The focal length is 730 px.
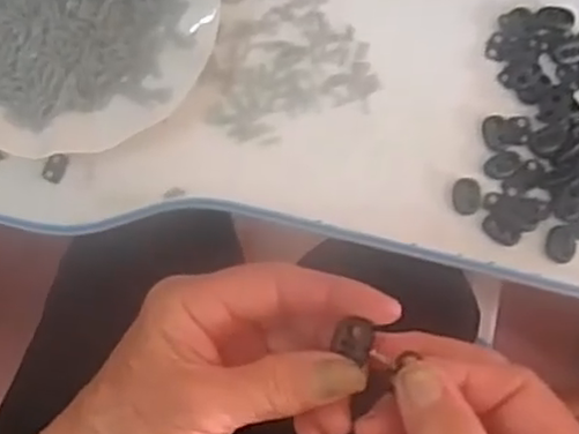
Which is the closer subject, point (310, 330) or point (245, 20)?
point (310, 330)

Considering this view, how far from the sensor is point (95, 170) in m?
0.44

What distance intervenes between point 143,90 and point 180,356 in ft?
0.67

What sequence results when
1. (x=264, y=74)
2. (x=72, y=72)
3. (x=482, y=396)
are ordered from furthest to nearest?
(x=264, y=74) > (x=72, y=72) > (x=482, y=396)

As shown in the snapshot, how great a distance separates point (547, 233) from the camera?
0.48 meters

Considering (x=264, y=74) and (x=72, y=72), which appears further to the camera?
(x=264, y=74)

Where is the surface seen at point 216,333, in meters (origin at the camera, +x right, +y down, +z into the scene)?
(-0.030, 0.047, 0.296)

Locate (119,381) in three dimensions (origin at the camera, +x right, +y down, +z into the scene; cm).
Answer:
(-6.9, 6.7, 28.9)

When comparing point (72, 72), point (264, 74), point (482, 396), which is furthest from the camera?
point (264, 74)

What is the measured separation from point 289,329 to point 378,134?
18.8 centimetres

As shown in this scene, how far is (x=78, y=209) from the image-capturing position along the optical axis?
431mm

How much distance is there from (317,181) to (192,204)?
77 mm

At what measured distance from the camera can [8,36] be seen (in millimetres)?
409

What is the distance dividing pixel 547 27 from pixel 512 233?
0.438 ft

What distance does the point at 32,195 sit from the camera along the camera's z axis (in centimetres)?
42.6

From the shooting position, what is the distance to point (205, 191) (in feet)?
1.49

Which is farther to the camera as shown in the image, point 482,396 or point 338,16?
point 338,16

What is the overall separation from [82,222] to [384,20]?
0.23 meters

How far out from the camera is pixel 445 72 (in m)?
0.50

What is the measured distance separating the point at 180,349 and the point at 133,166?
0.18 metres

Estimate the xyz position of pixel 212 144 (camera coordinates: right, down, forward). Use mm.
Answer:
(-49, -45, 457)

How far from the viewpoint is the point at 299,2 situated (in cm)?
48.5

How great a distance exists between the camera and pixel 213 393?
0.920 feet
